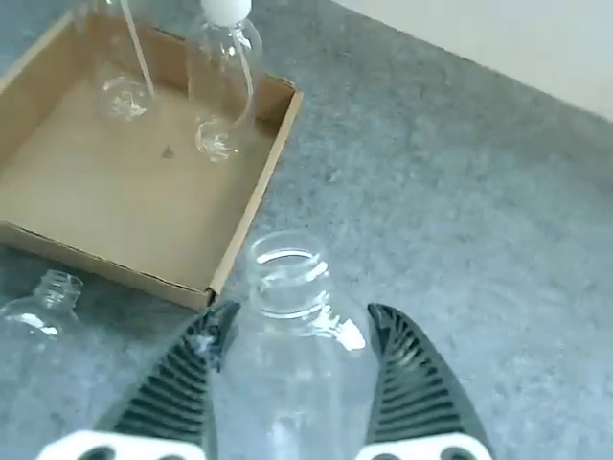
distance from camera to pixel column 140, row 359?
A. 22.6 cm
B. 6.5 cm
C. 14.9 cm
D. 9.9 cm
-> A.
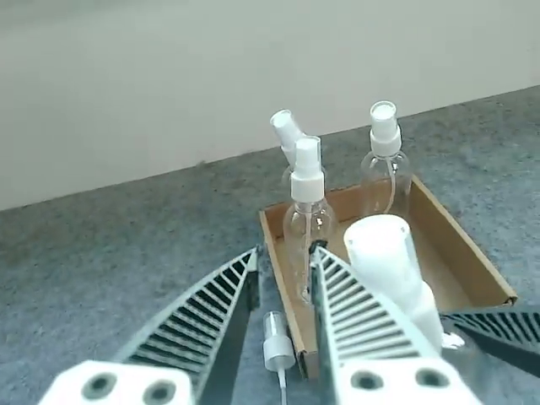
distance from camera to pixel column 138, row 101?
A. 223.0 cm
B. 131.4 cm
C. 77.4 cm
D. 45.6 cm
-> D.
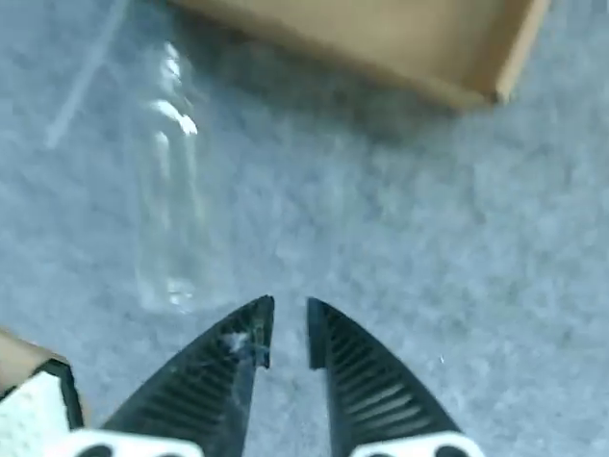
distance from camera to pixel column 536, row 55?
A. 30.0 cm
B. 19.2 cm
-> B.
